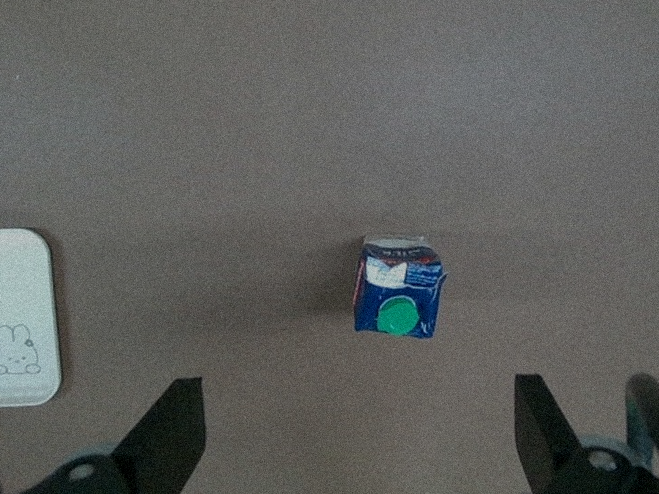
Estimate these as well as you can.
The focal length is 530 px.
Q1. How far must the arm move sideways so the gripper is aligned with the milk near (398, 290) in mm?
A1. 17 millimeters to the right

